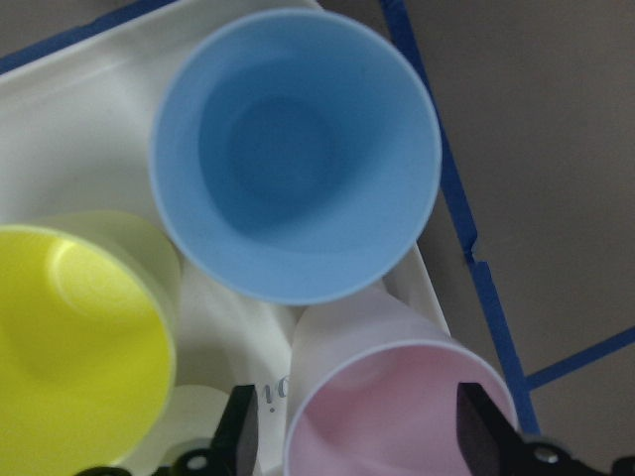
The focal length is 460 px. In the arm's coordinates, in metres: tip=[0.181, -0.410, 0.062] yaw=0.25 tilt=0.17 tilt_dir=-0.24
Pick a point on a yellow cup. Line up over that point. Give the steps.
Yellow cup: at (68, 358)
Where the gripper would land: (327, 333)
Error right in the picture: about -0.102 m
Error up in the picture: about 0.015 m, after correcting for the viewing angle (in raw pixels, the point is below the landing spot)
Picture right, in the arm's axes = (cos(yaw), sin(yaw)) = (cos(0.25), sin(0.25)) = (0.969, 0.247)
Picture up, in the arm's axes = (-sin(yaw), cos(yaw)) = (-0.247, 0.969)
Move = error right * picture right + error up * picture up = -0.102 * (0.969, 0.247) + 0.015 * (-0.247, 0.969) = (-0.103, -0.011) m
Goal = tip + move = (0.181, -0.410) + (-0.103, -0.011) = (0.078, -0.421) m
Distance to move = sqrt((-0.103)^2 + (-0.011)^2) = 0.104 m
Already lined up (within 0.02 m)? 0.104 >= 0.02, so no
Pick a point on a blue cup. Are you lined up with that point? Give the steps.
Blue cup: at (297, 148)
Where the gripper would land: (327, 333)
Error right in the picture: about -0.014 m
Error up in the picture: about 0.088 m
Picture right, in the arm's axes = (cos(yaw), sin(yaw)) = (cos(0.25), sin(0.25)) = (0.969, 0.247)
Picture up, in the arm's axes = (-sin(yaw), cos(yaw)) = (-0.247, 0.969)
Move = error right * picture right + error up * picture up = -0.014 * (0.969, 0.247) + 0.088 * (-0.247, 0.969) = (-0.035, 0.082) m
Goal = tip + move = (0.181, -0.410) + (-0.035, 0.082) = (0.146, -0.328) m
Distance to move = sqrt((-0.035)^2 + 0.082^2) = 0.089 m
Lined up (within 0.02 m)? 0.089 >= 0.02, so no
